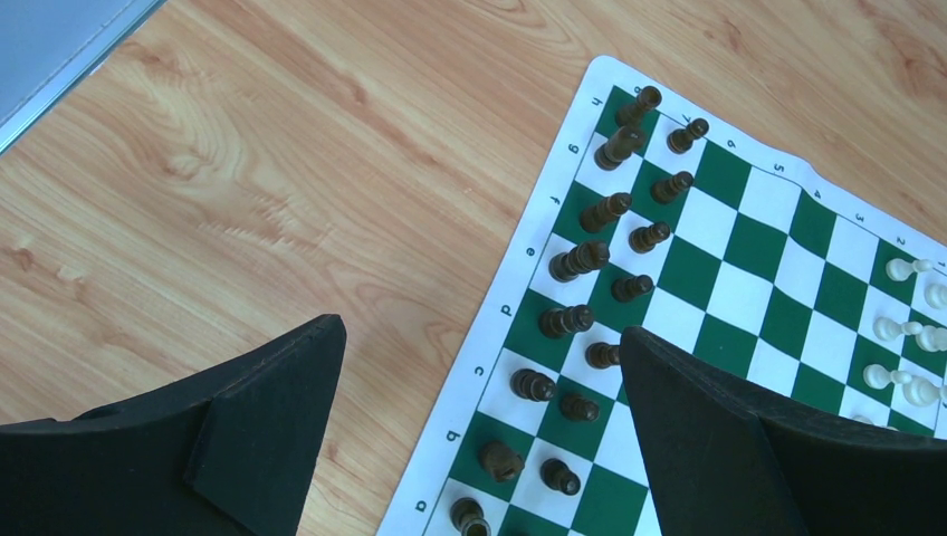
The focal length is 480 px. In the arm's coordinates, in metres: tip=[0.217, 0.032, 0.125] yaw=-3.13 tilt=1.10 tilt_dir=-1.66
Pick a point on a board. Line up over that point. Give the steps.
Board: pixel (774, 290)
Going straight down, the gripper lands at: (436, 352)
Gap right in the image ~ 0.218 m
Gap up in the image ~ 0.045 m
Image right, in the arm's axes = (cos(yaw), sin(yaw)) = (cos(-3.13), sin(-3.13)) = (-1.000, -0.012)
Image up, in the arm's axes = (-sin(yaw), cos(yaw)) = (0.012, -1.000)
Move = gap right * image right + gap up * image up = 0.218 * (-1.000, -0.012) + 0.045 * (0.012, -1.000) = (-0.217, -0.048) m
Target = tip + move = (0.217, 0.032) + (-0.217, -0.048) = (0.000, -0.016) m
Distance to move = sqrt((-0.217)**2 + (-0.048)**2) = 0.222 m
Lined up to begin with (within 0.02 m)? 0.222 >= 0.02, so no
